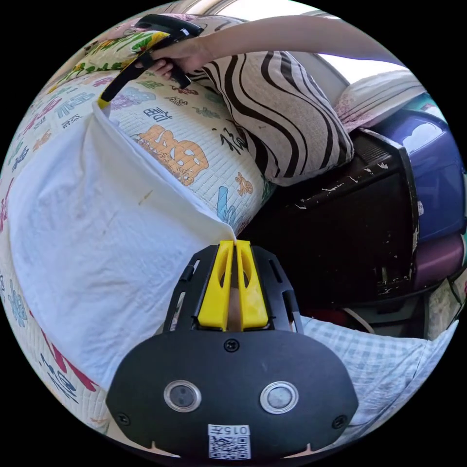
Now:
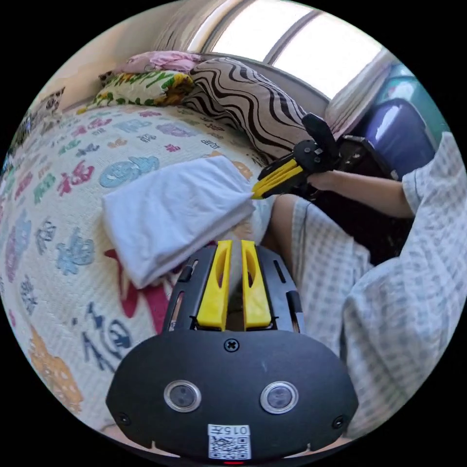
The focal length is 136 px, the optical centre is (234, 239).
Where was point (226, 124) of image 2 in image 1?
[205, 86]
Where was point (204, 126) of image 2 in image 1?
[167, 88]
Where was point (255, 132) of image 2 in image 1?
[233, 96]
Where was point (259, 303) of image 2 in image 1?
moved
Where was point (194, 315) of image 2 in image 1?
on the gripper
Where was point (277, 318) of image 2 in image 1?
on the gripper
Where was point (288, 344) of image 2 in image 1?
on the gripper
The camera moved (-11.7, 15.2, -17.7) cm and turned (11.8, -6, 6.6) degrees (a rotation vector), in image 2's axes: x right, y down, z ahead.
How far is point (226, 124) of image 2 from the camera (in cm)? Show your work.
Same point in image 1: (205, 86)
Lens distortion: too large to triangulate
Depth ≈ 75.3 cm
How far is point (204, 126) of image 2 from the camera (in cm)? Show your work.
Same point in image 1: (167, 88)
Lens distortion: too large to triangulate
Depth ≈ 60.3 cm
